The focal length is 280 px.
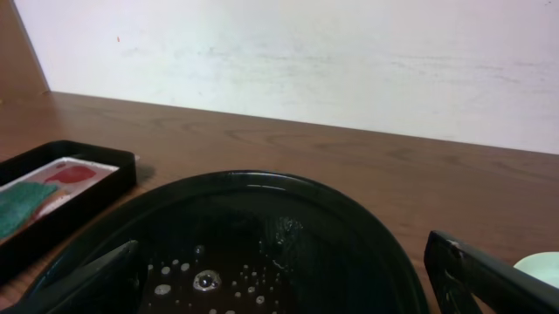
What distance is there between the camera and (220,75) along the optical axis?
649 millimetres

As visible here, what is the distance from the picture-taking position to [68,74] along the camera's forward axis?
0.826 meters

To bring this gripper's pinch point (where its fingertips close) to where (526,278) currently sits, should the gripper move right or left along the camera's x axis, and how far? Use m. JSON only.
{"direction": "right", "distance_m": 0.056}

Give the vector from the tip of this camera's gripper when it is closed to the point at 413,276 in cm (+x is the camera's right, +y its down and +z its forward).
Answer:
(12.6, 7.7, 16.5)

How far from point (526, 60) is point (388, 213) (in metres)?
0.371

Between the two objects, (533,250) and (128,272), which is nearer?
(128,272)

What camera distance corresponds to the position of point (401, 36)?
20.02 inches

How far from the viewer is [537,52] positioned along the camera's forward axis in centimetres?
46.1

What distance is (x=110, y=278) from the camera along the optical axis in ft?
0.254

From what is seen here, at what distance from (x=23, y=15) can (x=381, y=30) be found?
0.951m

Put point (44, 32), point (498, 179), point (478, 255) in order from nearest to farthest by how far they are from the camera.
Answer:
1. point (478, 255)
2. point (498, 179)
3. point (44, 32)

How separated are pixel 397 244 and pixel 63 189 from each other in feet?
1.478

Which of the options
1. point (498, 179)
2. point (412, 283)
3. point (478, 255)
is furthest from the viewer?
point (498, 179)

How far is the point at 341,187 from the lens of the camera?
42.5 centimetres

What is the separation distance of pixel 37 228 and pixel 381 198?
1.368 ft

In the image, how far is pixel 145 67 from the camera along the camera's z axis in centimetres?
71.4

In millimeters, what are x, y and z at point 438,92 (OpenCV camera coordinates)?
(306, -122, 536)

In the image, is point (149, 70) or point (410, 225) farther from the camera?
point (149, 70)

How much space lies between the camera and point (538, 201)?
1.289ft

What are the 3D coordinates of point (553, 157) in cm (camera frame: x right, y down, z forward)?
(49.1, 0.3, 49.9)

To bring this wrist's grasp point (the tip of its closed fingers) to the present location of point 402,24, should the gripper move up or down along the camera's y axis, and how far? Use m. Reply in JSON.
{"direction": "up", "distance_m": 0.268}

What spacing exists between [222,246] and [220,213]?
5.6 centimetres

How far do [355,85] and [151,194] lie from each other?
42.4 centimetres

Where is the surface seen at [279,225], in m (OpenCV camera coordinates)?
(0.004, 0.085, 0.346)

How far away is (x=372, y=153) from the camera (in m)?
0.513

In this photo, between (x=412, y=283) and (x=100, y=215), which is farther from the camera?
(x=100, y=215)

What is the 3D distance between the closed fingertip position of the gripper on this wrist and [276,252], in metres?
0.226
